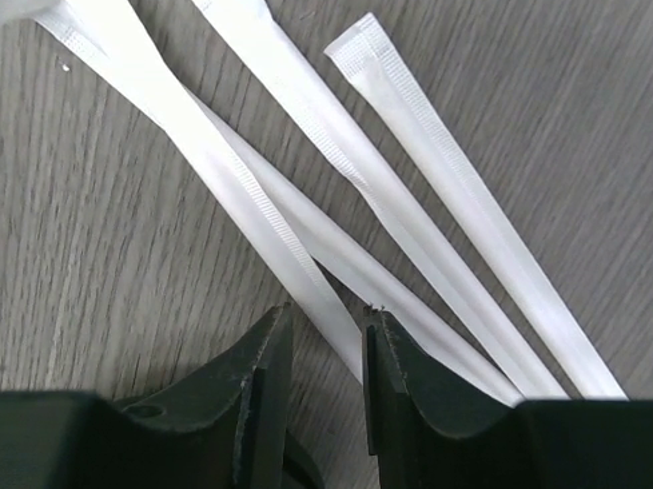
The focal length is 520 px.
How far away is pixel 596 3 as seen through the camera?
130 mm

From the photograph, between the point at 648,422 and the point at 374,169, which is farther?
the point at 374,169

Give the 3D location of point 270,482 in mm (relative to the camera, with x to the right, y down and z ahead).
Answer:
(-11, 47, 103)

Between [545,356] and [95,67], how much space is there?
0.527 feet

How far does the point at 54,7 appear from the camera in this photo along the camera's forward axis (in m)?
0.119

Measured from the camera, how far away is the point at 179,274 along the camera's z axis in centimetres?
15.4

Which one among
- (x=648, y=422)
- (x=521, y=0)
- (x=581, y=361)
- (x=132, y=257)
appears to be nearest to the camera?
(x=648, y=422)

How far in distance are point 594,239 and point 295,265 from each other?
9.2 centimetres

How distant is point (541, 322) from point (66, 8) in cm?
15.7

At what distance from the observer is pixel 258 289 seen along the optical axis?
0.517ft

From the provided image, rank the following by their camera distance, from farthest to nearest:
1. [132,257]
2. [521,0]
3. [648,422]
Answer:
1. [132,257]
2. [521,0]
3. [648,422]

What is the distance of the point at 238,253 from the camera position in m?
0.152

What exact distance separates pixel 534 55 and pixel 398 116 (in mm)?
39

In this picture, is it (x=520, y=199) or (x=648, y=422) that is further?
(x=520, y=199)

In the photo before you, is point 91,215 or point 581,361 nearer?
point 91,215

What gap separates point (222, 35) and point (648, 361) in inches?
6.92

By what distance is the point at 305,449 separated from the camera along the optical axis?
0.184 meters

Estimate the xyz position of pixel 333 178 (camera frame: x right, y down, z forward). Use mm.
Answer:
(2, -18, 144)

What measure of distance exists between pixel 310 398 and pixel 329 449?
0.025m

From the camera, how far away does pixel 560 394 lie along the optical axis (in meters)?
0.179

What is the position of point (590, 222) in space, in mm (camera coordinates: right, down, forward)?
(80, -7, 156)

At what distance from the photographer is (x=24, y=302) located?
0.505 feet

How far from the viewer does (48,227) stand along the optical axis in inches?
5.72
